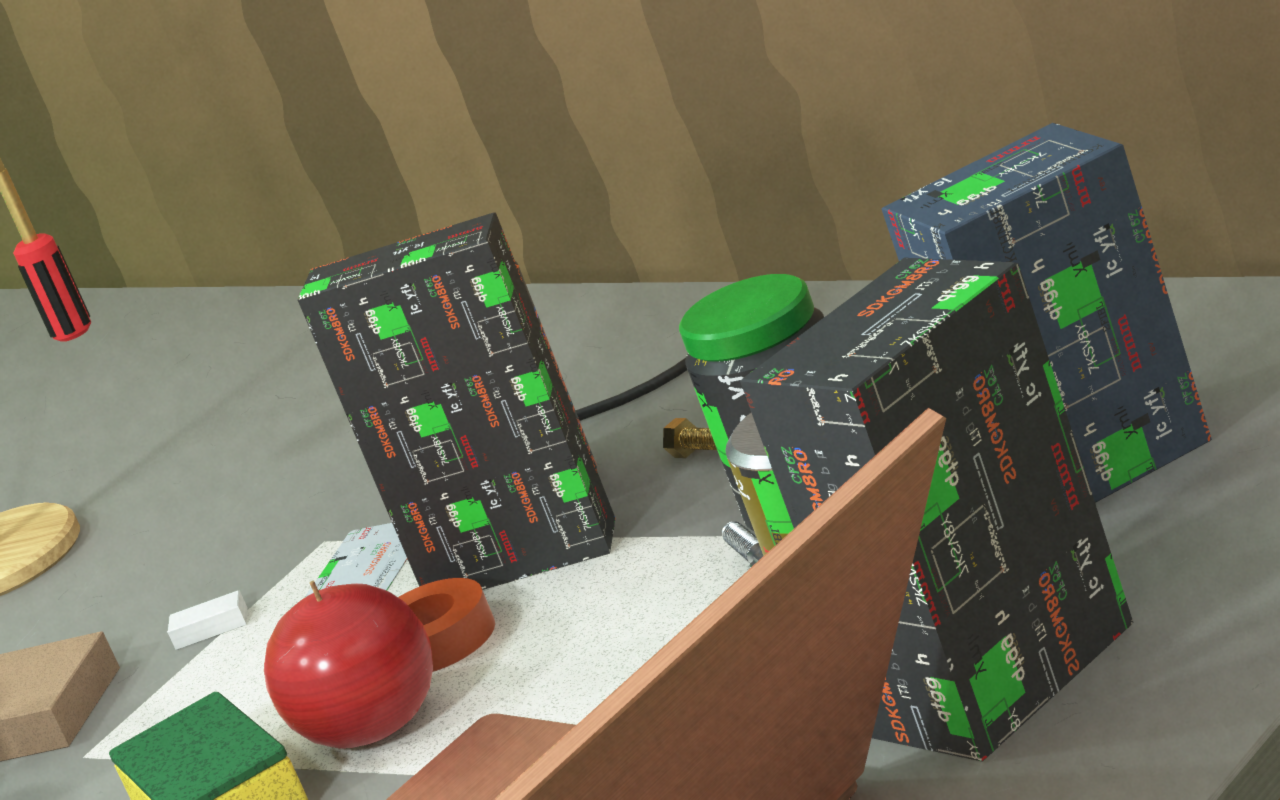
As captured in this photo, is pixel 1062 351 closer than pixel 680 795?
No

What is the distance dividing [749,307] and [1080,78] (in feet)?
1.169

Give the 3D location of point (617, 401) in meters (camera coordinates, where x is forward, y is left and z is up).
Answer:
(1.696, 0.013, -0.001)

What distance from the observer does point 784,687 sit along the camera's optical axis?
43.25 inches

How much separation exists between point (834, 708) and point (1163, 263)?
0.650 meters

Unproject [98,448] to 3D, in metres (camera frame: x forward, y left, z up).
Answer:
(1.938, 0.353, -0.032)

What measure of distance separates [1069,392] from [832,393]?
9.45 inches

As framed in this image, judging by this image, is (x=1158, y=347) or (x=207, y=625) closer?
(x=1158, y=347)

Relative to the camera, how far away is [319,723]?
1395 mm

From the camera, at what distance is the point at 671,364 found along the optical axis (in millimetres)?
1730

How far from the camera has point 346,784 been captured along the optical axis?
1.399 metres

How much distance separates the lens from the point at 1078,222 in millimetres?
1354

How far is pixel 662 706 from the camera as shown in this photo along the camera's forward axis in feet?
3.296

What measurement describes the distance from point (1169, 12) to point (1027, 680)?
0.536 metres

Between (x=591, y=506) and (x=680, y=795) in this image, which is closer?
(x=680, y=795)

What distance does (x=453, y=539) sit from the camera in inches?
60.16

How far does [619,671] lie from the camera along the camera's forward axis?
140.6cm

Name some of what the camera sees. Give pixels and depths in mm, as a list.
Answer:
- box (1075, 289): 1362 mm
